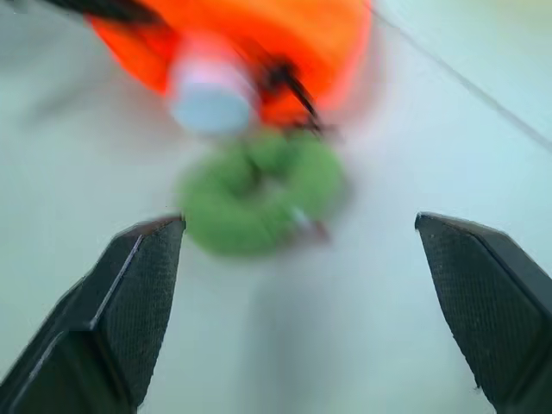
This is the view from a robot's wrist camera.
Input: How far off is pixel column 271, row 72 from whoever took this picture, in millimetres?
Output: It's about 171 mm away.
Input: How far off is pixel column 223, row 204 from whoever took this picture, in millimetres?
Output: It's about 145 mm away.
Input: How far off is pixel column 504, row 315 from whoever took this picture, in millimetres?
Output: It's about 64 mm away.
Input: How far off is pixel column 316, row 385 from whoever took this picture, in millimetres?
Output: It's about 119 mm away.
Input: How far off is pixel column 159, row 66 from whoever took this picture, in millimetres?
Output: It's about 176 mm away.
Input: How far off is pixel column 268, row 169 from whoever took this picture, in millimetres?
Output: It's about 150 mm away.
